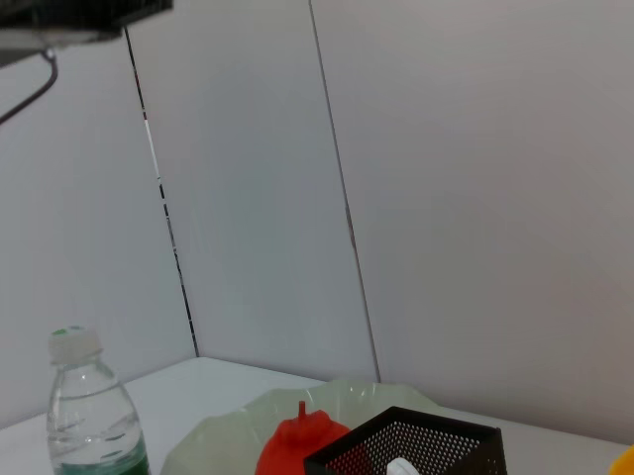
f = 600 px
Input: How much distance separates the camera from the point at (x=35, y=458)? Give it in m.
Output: That's 0.674 metres.
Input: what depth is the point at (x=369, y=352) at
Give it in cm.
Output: About 70.0 centimetres.
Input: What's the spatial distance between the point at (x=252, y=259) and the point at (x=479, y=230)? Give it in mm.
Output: My estimate is 374 millimetres.
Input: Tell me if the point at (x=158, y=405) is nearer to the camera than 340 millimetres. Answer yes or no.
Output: No.
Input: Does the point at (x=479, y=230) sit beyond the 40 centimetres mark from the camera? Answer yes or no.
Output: Yes.
